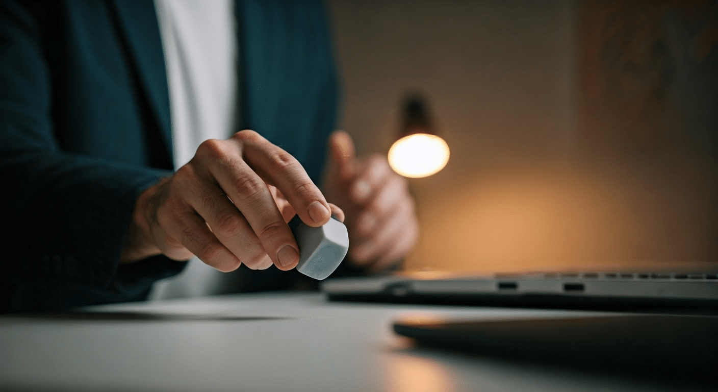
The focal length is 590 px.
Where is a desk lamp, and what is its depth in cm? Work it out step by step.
Position in the image: (418, 142)
Edge pixels: (415, 94), (418, 177)
Size in the image = √((418 − 415)² + (177 − 94)²) = 83 px
Physical size ≈ 12.0 cm
Depth = focal length × physical size ÷ size in the image = 590 × 12.0 ÷ 83 = 85.3 cm
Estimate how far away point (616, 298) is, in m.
0.29
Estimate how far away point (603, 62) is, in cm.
89.4
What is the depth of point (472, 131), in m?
1.01
